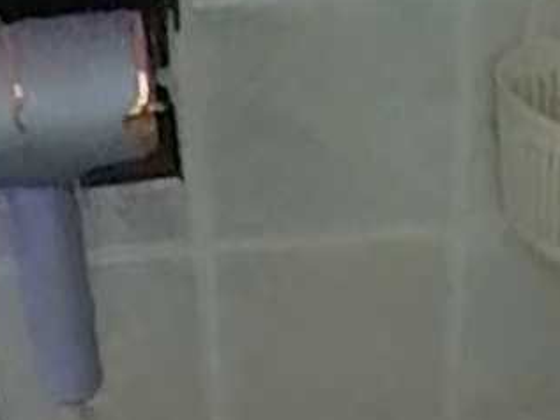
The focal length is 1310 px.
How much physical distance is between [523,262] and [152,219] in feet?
0.764

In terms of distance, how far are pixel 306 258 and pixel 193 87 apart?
0.468ft

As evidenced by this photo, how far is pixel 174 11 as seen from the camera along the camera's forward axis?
69.1 centimetres

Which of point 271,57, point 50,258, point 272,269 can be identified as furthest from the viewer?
point 272,269

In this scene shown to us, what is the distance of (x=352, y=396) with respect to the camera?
83.2cm

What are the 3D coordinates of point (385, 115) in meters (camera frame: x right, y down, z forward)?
(0.061, -0.055, 0.767)

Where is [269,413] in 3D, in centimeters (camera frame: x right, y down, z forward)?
(-0.7, 12.9, 82.9)

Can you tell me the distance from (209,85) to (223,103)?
0.58 inches

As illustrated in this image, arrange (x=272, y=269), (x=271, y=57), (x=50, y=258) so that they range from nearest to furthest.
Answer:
(x=50, y=258) < (x=271, y=57) < (x=272, y=269)

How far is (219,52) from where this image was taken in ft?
2.342

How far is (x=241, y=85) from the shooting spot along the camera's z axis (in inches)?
28.67

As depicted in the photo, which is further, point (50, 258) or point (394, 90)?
point (394, 90)

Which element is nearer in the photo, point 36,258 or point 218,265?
point 36,258

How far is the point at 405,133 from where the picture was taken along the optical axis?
0.778 meters

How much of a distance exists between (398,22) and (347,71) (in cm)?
4.1

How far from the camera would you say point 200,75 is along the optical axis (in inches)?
28.16

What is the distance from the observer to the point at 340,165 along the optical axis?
77.9cm

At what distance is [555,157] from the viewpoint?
660mm

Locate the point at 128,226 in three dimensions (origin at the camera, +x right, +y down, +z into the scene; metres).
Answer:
(-0.088, 0.010, 0.756)

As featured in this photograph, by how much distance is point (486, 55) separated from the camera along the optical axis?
74.1cm

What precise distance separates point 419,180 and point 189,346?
17.3cm

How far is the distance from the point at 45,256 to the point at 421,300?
0.267 meters
